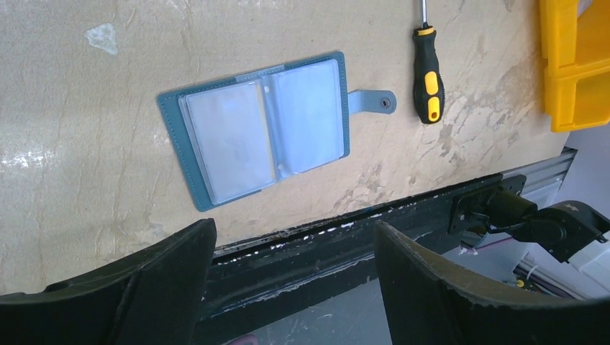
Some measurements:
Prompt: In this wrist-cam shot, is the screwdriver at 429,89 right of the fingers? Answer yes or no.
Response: Yes

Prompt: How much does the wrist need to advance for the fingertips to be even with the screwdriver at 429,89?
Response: About 19.7 cm

